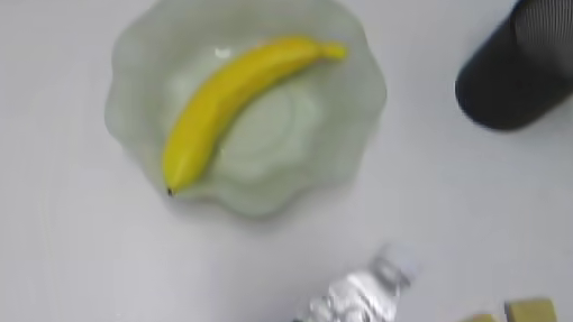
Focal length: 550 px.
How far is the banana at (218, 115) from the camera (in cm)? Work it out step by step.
Actual size ~ 16.1 cm
Endpoints: (163, 162), (311, 38)
Size in pixels = sqrt((311 - 163)**2 + (162 - 38)**2) = 193 px
Distance from the camera = focal length * actual size / size in pixels = 550 * 16.1 / 193 = 45.9 cm
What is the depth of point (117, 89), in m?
0.434
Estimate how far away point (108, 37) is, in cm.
49.7
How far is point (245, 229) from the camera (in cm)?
45.4
